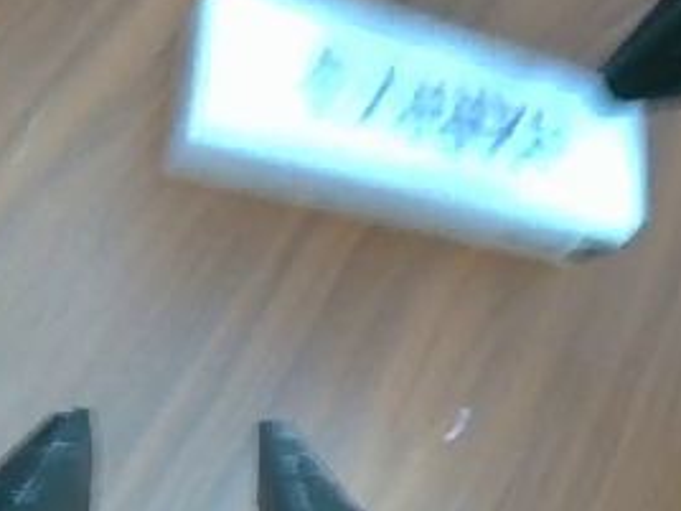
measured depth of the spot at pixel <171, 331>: 32 cm
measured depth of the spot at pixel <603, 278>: 40 cm
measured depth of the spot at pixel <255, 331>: 33 cm
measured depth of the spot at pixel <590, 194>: 36 cm
